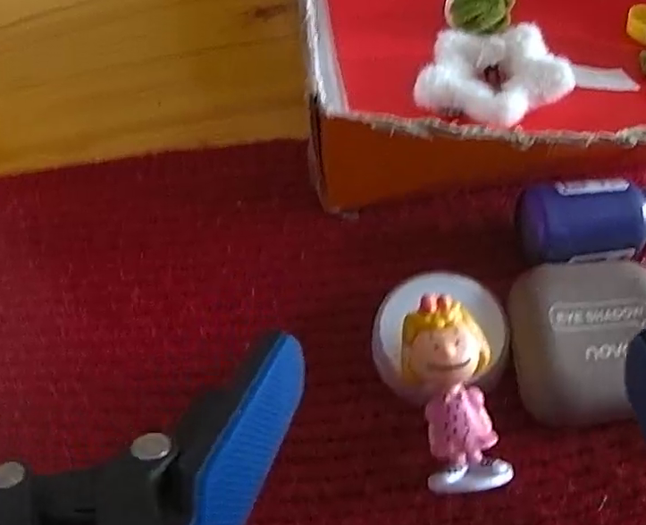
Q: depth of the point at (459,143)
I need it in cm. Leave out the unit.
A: 15.2
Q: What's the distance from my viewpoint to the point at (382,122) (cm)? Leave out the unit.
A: 15.2
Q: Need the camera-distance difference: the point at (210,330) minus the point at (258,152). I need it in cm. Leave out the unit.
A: -4.4
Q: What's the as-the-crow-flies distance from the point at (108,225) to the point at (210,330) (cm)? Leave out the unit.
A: 6.5
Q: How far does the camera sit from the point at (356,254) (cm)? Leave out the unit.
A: 18.0
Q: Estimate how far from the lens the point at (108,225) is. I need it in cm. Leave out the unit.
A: 20.0
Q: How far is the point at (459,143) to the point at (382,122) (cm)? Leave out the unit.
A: 2.3
